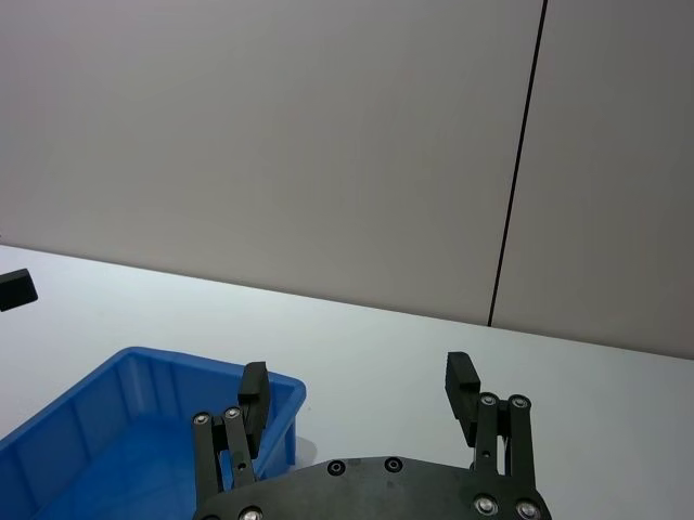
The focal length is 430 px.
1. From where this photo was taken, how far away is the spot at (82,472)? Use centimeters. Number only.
34.2
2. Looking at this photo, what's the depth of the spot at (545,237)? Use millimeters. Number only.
509
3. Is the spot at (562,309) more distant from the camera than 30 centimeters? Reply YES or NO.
YES
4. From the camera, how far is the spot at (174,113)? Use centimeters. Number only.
58.9
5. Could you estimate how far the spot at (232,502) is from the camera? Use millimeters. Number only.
97
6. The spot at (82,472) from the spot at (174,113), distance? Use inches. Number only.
17.8
